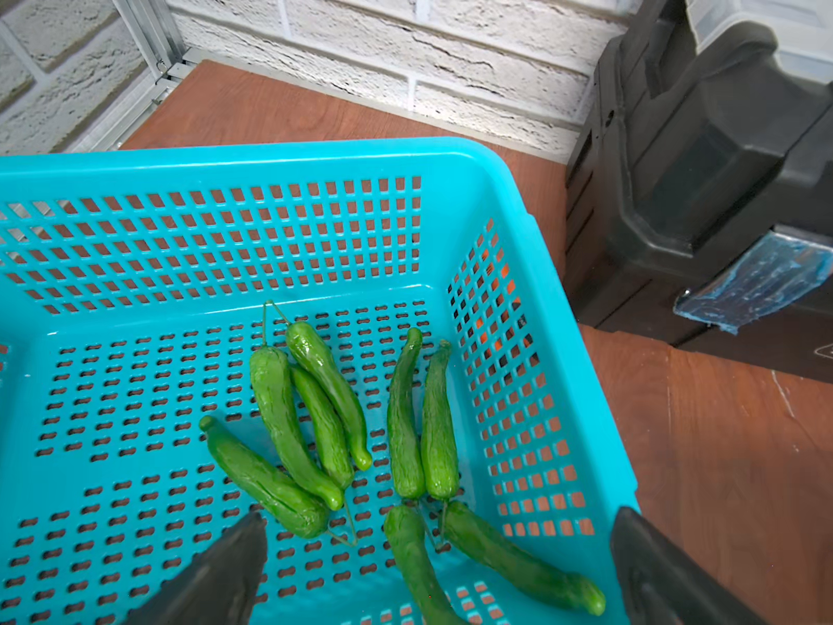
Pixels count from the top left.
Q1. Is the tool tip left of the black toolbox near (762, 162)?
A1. Yes

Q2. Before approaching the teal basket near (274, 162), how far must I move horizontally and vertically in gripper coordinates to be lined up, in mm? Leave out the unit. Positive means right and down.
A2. (-94, -74)

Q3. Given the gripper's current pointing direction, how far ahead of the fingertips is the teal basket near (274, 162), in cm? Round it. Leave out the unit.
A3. 15

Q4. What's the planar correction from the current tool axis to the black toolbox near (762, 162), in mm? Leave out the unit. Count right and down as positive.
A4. (140, -77)

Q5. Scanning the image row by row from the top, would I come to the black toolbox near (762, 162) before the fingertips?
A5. Yes

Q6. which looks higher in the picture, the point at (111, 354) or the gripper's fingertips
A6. The point at (111, 354)

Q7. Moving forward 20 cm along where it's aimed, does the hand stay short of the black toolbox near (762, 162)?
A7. No

